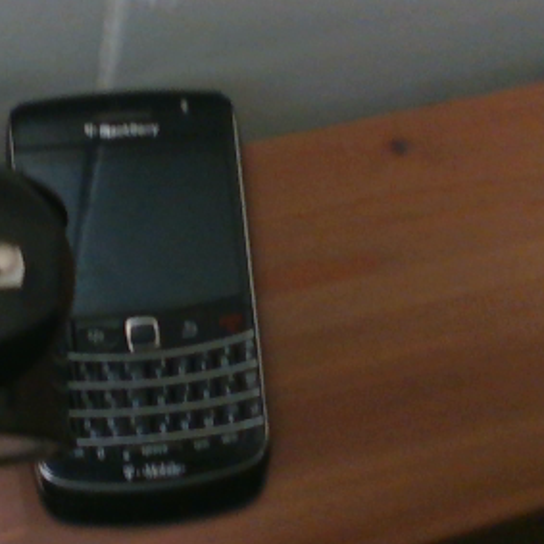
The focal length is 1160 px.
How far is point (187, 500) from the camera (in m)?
0.313
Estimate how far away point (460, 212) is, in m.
0.343
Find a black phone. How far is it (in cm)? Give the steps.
Position in the image: (143, 302)
Opposite edges: (120, 95), (157, 501)
Size in pixels = √((157 - 120)² + (501 - 95)²) = 408 px
True size ≈ 11.1 cm
Distance = focal length · true size / size in pixels = 1160 · 11.1 / 408 = 31.6 cm
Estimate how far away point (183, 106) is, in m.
0.324
